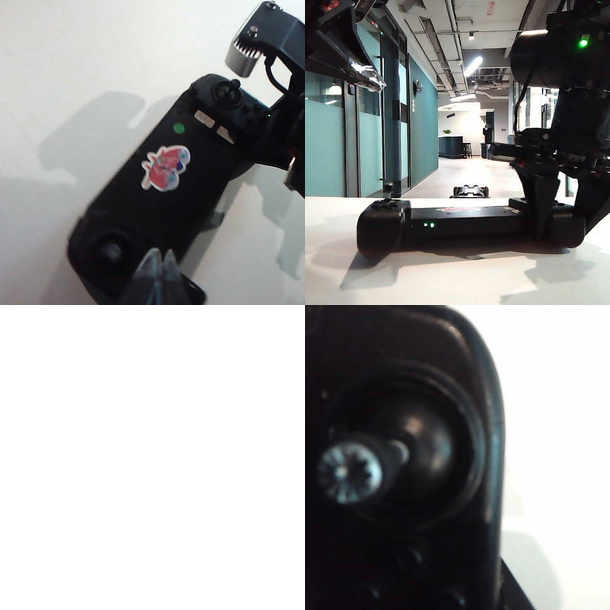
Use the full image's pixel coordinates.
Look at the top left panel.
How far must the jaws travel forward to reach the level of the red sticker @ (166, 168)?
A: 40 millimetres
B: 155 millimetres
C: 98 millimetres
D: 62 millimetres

B

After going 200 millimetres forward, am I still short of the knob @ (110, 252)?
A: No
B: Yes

A

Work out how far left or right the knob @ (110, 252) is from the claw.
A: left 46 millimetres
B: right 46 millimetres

A

